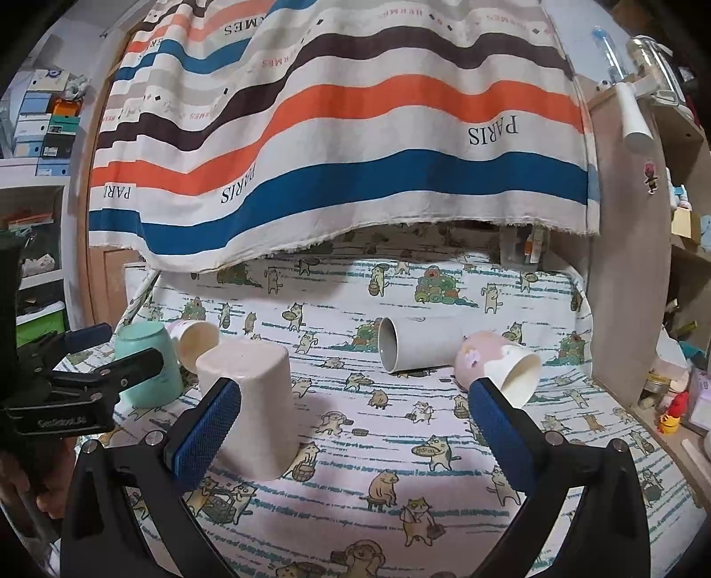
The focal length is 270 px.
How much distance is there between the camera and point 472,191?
42.5cm

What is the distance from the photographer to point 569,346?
0.40 meters

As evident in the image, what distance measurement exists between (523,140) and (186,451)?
1.621ft

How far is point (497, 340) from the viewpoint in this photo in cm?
29.4

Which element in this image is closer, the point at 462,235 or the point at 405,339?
the point at 405,339

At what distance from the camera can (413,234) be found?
584mm

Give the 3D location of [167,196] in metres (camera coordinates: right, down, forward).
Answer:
(-0.397, -0.219, 0.444)

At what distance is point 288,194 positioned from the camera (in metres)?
0.36

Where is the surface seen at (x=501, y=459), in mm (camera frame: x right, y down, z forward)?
(50, 54, 72)

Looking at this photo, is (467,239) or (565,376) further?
(467,239)

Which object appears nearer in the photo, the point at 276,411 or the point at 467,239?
the point at 276,411

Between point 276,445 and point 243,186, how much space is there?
1.399 ft

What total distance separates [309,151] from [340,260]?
0.20 m

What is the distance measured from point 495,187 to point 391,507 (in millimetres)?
470

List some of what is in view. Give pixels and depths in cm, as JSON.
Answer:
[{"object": "white paper cup", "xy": [197, 342], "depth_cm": 35.0}, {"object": "beige cup", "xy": [253, 400], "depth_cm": 16.7}, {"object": "mint green mug", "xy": [160, 387], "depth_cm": 25.4}, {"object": "grey cup", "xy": [417, 344], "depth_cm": 35.8}, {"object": "pink cup", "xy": [493, 363], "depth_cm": 26.9}]

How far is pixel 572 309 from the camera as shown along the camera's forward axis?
0.40 metres

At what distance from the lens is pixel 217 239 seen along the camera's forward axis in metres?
0.44

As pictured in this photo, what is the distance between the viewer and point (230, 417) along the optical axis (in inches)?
3.76
